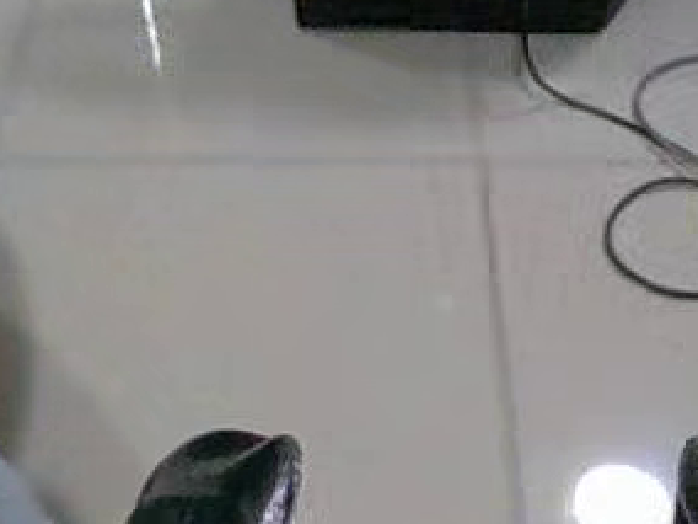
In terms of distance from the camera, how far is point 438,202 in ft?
3.529

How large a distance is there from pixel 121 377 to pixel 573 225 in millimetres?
483

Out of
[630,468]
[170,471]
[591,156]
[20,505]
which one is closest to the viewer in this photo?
[170,471]

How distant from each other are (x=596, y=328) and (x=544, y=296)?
6.1cm

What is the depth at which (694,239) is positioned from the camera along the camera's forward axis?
1.038m

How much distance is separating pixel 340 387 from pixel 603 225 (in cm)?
33.6

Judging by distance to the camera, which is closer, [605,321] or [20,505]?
[20,505]

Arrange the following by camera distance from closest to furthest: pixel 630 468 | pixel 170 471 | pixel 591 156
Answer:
pixel 170 471
pixel 630 468
pixel 591 156

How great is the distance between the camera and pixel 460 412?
920mm

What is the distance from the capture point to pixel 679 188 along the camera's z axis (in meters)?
1.082

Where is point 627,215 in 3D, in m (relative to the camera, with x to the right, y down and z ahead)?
(0.295, -0.048, 1.059)

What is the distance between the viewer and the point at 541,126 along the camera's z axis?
45.03 inches

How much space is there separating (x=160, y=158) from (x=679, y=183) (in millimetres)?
562

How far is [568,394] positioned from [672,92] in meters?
0.437

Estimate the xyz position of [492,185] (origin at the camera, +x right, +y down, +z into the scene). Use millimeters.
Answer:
(155, -80, 1089)

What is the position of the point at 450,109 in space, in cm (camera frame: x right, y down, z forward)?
(11.7, -17.0, 116.3)

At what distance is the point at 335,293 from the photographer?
3.294ft

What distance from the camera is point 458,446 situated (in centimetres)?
90.0

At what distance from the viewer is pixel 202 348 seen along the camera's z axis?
3.169 feet

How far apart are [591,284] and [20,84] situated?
68.1cm

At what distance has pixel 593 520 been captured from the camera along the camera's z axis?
85.4 cm

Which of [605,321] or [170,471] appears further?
[605,321]
